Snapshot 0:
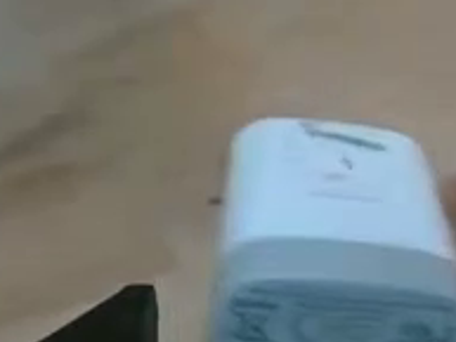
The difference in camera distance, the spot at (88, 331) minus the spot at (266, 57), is -3 centimeters.
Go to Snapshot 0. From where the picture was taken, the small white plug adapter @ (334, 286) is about 9 centimeters away.
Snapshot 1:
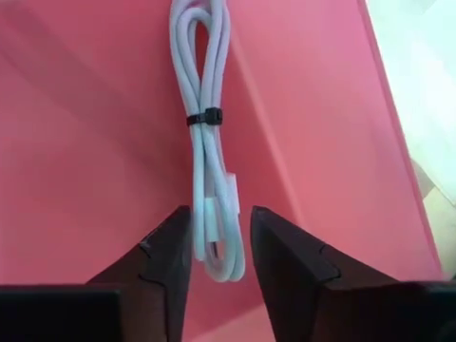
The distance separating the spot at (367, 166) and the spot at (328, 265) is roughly 11 centimeters.
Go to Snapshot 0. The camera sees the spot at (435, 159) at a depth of 12 centimeters.
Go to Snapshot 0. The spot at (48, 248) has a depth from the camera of 14 centimeters.
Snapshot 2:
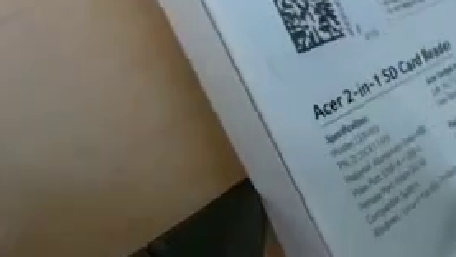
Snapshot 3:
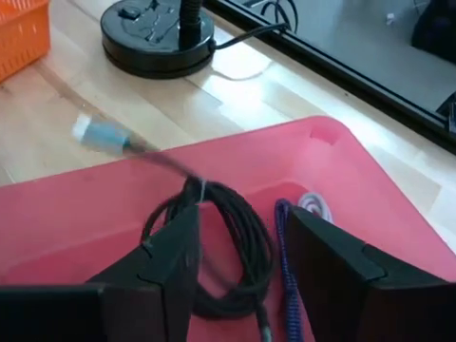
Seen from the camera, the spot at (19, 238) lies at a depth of 18 centimeters.
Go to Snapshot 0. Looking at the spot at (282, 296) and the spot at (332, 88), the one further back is the spot at (332, 88).
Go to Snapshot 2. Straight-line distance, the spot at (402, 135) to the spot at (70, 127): 6 centimeters.
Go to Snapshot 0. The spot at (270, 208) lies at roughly 9 centimeters from the camera.
